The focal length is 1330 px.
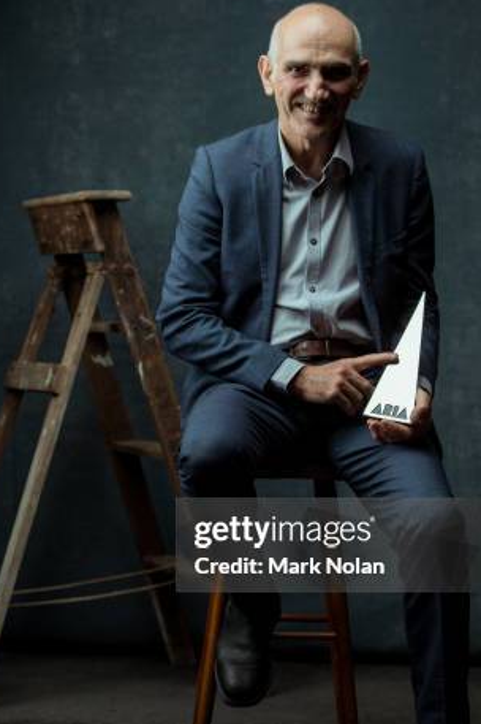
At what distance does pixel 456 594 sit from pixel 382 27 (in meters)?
1.81

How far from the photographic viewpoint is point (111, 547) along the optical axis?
154 inches

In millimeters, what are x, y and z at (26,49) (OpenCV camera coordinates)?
(-620, -901, 3854)

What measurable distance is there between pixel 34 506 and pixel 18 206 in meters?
0.95

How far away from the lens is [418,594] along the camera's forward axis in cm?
251

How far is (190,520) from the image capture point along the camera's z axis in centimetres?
279

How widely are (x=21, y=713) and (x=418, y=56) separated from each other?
6.72 ft

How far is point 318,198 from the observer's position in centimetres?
291

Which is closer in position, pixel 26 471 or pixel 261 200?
pixel 261 200

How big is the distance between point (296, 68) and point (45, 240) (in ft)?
3.54

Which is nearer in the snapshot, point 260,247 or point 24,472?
point 260,247

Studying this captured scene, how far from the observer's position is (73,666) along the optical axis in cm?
375

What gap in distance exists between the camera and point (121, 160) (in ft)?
12.6

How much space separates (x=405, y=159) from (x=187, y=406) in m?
0.73

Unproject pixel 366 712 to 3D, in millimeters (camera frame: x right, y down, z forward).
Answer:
(313, 869, 3281)

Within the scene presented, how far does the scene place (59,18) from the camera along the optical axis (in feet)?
12.6

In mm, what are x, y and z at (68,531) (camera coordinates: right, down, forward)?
(-508, 501, 3924)

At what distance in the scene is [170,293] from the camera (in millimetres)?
2889

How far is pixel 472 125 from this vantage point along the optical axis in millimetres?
3692

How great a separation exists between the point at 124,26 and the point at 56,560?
156 cm
